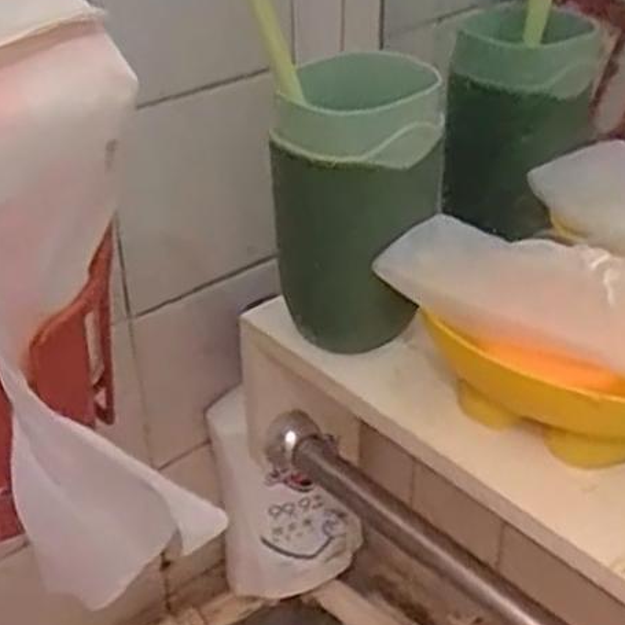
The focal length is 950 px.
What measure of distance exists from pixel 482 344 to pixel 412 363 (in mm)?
73

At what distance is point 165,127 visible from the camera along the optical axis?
0.463m

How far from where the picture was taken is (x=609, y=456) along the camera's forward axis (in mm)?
370

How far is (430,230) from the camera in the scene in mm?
396

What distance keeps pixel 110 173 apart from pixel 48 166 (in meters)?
0.019

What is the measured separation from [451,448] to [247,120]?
8.09 inches

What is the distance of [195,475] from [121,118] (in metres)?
0.357

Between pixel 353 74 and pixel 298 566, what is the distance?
0.319 meters

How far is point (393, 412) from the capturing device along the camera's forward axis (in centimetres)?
39.6

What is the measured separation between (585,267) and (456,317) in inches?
2.06

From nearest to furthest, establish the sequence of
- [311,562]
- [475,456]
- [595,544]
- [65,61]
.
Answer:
1. [65,61]
2. [595,544]
3. [475,456]
4. [311,562]

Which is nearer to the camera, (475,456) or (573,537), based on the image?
(573,537)

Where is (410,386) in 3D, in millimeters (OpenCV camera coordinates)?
(43, 32, 410)

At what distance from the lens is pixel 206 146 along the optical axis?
1.570 feet

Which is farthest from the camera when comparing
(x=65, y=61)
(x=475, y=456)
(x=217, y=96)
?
(x=217, y=96)

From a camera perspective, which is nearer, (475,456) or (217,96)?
(475,456)

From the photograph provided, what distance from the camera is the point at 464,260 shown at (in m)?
0.381

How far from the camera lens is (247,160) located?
493 millimetres

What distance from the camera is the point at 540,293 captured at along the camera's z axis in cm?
36.1

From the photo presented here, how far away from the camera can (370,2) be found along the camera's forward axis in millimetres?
503

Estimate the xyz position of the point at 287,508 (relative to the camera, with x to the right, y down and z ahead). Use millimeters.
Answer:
(-14, 118, 567)

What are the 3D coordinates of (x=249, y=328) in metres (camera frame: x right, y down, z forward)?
(-0.030, 0.008, 0.458)
